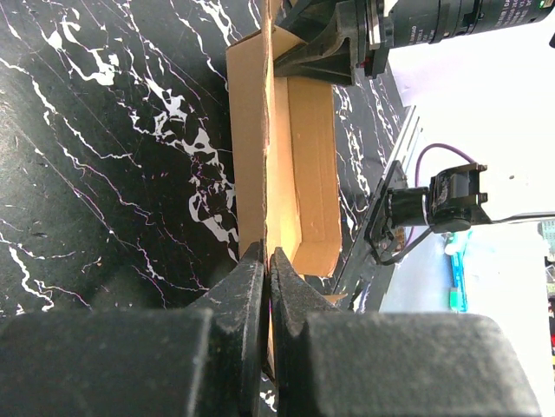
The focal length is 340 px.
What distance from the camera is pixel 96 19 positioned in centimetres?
21.2

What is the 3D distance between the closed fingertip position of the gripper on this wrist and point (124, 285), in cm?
11.5

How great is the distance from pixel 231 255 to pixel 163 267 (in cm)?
6.6

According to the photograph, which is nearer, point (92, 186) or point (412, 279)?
point (92, 186)

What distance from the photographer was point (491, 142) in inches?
27.90

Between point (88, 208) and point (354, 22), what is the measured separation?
19.9 centimetres

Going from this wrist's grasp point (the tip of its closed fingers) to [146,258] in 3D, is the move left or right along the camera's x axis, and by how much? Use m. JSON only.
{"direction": "left", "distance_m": 0.081}

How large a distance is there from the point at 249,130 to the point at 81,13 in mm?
126

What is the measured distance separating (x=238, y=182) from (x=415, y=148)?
1.871 feet

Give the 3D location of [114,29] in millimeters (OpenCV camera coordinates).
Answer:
(-102, -118, 220)

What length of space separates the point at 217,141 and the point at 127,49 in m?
0.09

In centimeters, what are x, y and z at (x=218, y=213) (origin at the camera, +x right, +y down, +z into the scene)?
(-4.3, 0.2, 27.9)

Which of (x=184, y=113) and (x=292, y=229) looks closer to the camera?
(x=184, y=113)

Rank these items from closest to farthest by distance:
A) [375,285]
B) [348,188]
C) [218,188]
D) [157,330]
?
[157,330] < [218,188] < [348,188] < [375,285]

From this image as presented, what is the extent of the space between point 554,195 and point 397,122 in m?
0.30

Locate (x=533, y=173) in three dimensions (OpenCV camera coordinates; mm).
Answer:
(335, -48, 428)

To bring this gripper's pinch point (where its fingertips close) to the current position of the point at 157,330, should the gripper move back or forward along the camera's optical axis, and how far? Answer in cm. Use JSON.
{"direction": "back", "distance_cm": 11.7}

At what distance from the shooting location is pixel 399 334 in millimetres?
32

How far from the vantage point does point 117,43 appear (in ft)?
0.73

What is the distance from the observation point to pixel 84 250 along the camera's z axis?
196mm

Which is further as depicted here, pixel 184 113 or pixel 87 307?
pixel 184 113

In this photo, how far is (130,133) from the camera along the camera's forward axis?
0.22m

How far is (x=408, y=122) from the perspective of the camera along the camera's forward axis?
27.40 inches

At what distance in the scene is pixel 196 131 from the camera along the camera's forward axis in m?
0.27

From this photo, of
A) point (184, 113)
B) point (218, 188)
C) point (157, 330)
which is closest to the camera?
point (157, 330)

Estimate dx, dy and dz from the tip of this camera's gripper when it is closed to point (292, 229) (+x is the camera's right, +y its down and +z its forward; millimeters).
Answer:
(23, -1, 180)

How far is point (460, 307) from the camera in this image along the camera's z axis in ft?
2.84
